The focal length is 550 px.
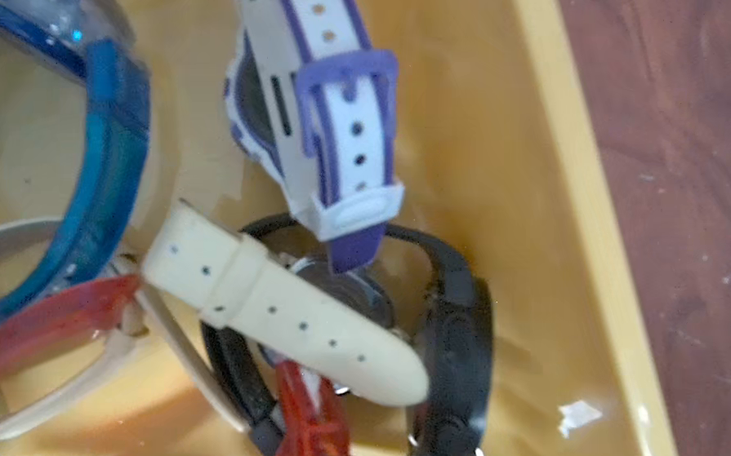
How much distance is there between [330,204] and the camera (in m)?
0.107

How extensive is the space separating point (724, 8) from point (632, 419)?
4.43 inches

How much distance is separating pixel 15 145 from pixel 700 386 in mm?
204

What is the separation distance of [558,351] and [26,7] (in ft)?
0.409

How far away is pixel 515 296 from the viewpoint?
4.87 inches

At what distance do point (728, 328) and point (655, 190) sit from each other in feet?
0.148

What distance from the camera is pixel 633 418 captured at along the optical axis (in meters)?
0.101

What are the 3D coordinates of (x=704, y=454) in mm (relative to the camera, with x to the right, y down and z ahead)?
(101, 66, 177)

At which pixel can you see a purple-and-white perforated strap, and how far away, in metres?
(326, 80), 0.102 metres

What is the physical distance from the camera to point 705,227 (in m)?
0.169

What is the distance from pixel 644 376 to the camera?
3.93 inches

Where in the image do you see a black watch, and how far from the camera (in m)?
(454, 351), 0.117 m

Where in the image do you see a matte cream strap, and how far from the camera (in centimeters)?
(291, 309), 10.1 centimeters

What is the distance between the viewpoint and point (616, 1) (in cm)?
16.0

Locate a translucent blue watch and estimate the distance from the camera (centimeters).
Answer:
(20, 121), 13.4 centimeters

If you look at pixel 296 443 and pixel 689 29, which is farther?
pixel 689 29

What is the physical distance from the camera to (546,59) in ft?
0.307

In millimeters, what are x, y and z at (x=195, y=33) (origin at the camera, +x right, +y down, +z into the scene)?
(-45, -46, 143)

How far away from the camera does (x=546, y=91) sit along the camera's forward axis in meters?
0.094

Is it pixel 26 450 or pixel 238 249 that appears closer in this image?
pixel 238 249
